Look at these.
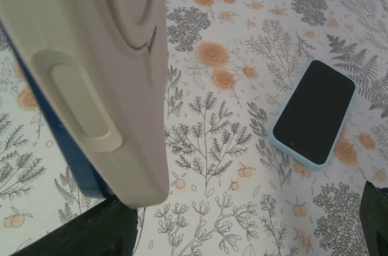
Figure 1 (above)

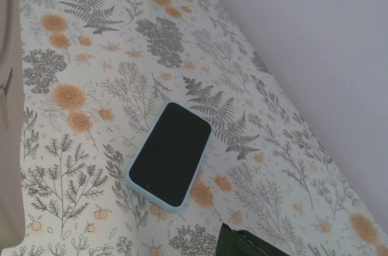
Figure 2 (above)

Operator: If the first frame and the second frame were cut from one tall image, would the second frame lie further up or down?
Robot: Up
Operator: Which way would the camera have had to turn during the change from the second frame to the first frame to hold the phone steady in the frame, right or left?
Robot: Right
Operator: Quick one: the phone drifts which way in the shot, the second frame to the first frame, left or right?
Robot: Right
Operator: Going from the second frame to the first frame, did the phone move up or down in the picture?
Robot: Up
